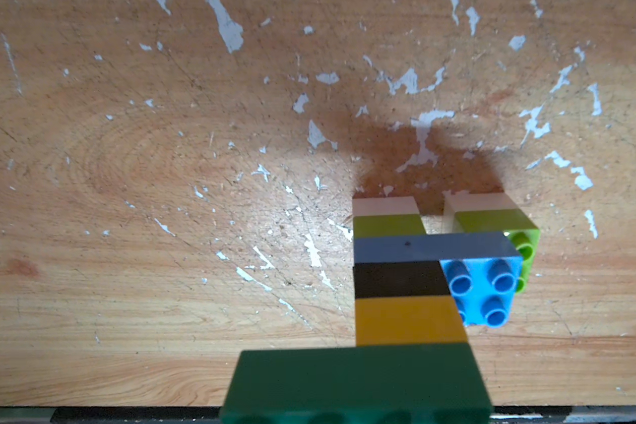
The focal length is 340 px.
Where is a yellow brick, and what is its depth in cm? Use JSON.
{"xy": [393, 321], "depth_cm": 9.8}
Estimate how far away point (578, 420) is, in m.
0.278
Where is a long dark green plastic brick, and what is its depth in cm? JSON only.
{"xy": [336, 420], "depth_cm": 7.7}
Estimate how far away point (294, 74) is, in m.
0.146
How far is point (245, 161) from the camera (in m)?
0.164
